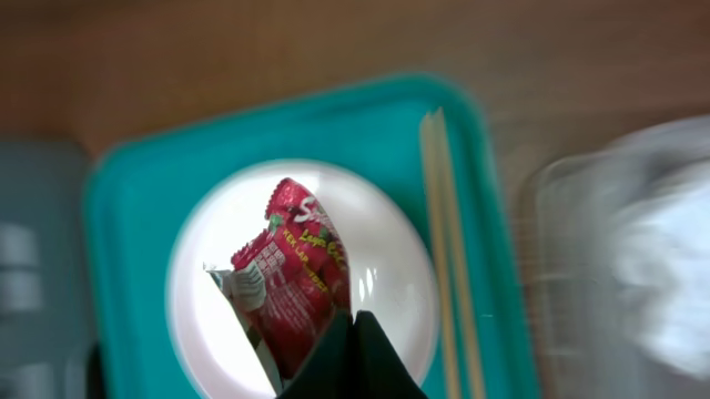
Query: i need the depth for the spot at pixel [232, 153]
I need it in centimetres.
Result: 27.5
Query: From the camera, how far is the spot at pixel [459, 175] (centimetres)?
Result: 23.7
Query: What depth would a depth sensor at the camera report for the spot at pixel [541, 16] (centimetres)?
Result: 23.5
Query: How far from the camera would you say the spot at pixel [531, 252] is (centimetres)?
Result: 22.5
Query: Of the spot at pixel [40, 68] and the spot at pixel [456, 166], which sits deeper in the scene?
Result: spot at pixel [40, 68]
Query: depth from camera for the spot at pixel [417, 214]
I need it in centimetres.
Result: 24.2
